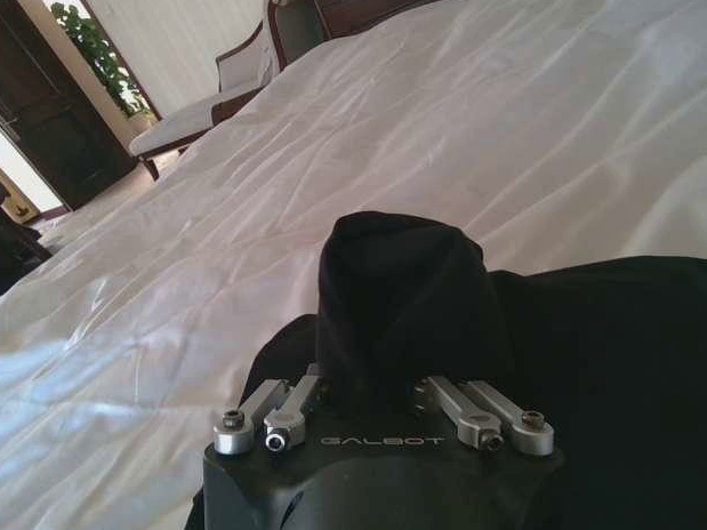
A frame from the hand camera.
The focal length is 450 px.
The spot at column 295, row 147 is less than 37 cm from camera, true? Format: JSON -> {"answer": false}
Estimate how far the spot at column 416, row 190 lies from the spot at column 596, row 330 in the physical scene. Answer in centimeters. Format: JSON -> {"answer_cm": 24.8}
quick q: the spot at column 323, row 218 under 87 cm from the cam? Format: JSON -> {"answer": true}
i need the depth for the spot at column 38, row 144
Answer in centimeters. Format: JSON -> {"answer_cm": 408.9}
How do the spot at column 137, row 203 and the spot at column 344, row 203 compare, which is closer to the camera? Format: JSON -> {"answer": "spot at column 344, row 203"}
